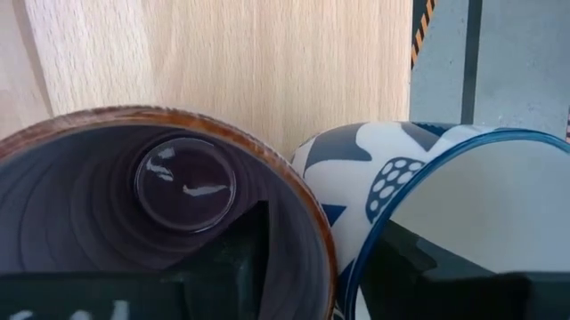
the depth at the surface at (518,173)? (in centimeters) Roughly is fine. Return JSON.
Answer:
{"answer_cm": 10}
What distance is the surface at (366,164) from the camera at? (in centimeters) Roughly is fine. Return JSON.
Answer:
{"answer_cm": 9}
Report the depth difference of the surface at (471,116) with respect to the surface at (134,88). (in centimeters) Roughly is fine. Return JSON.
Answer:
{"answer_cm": 125}
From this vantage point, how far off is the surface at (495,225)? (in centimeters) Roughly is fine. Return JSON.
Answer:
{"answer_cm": 11}
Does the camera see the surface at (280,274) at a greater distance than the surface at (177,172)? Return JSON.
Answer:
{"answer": false}
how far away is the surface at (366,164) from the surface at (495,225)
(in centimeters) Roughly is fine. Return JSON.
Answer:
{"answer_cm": 7}
